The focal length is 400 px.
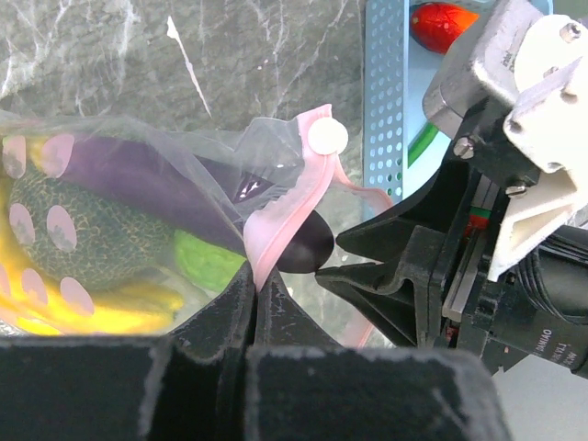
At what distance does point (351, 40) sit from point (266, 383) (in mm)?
482

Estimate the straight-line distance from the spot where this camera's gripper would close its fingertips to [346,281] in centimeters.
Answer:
8.1

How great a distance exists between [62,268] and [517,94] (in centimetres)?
26.1

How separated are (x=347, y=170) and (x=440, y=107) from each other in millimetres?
342

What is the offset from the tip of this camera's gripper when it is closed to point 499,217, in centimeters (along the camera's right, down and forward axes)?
(8.4, -2.0, -0.7)

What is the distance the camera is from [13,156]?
257 millimetres

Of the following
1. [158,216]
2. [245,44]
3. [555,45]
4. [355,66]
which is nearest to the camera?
[555,45]

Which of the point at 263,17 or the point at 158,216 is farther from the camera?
the point at 263,17

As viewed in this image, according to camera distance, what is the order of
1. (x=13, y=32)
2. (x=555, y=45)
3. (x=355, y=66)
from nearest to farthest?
1. (x=555, y=45)
2. (x=13, y=32)
3. (x=355, y=66)

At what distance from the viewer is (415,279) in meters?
0.144

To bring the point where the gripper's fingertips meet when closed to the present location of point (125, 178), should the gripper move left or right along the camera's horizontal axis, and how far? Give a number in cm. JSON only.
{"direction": "left", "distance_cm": 8.7}

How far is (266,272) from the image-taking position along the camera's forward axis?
126 mm

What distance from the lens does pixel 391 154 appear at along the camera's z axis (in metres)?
0.408

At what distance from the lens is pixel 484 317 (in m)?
0.138

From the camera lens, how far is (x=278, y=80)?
42.1 centimetres

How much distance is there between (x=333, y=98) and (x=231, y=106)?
0.119m

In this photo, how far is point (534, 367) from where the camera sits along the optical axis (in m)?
0.588

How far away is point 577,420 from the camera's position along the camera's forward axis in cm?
63.3

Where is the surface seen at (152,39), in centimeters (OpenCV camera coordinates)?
(-13.4, -17.2, 36.9)

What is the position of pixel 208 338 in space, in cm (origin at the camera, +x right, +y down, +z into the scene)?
(-1.7, 2.3, 7.8)

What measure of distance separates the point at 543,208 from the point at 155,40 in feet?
1.198

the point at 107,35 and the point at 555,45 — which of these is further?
the point at 107,35

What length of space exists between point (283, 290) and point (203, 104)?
0.320 meters

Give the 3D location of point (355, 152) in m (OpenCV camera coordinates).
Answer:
(0.070, -0.079, 0.461)

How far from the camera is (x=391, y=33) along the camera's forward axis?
0.407 metres

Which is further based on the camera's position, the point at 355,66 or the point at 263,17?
the point at 355,66

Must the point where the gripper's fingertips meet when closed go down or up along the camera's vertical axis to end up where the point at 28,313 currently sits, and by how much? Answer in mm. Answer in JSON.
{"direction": "down", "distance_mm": 48}
